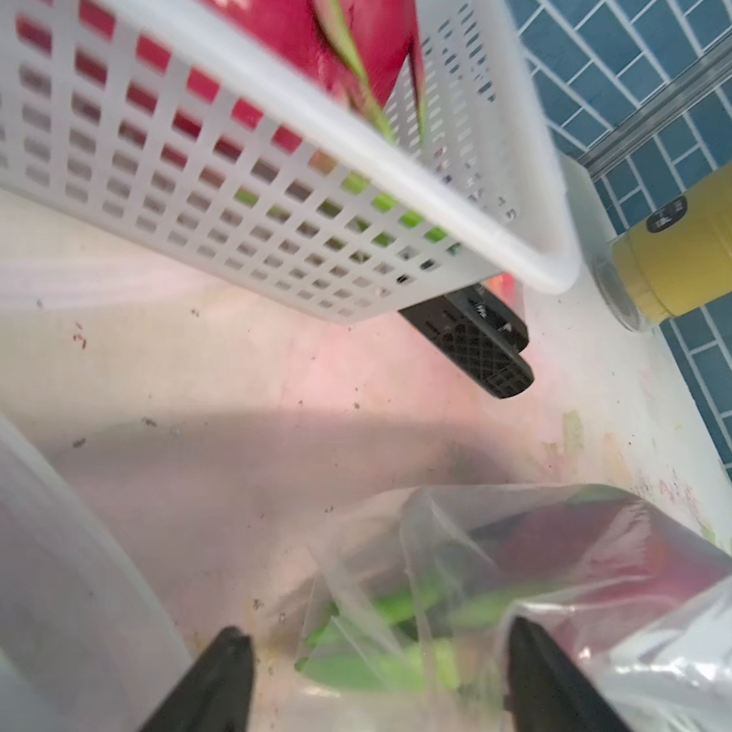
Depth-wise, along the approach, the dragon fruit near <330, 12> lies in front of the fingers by 12.3 centimetres.
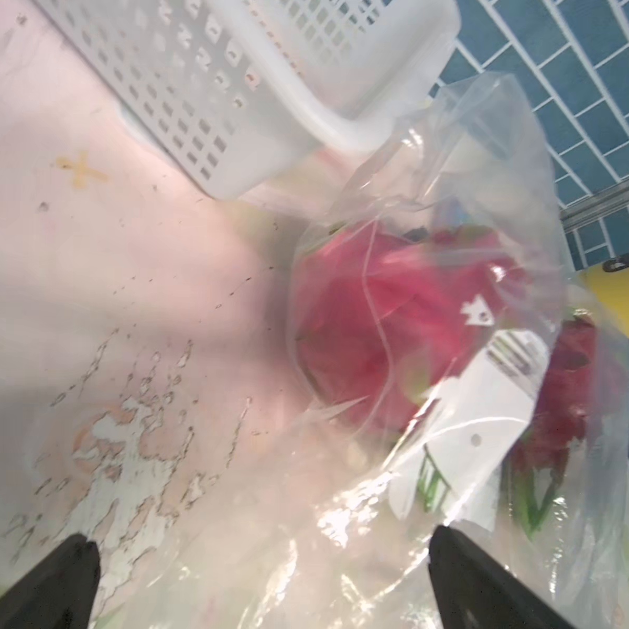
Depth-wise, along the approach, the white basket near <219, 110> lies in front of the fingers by 13.3 centimetres.
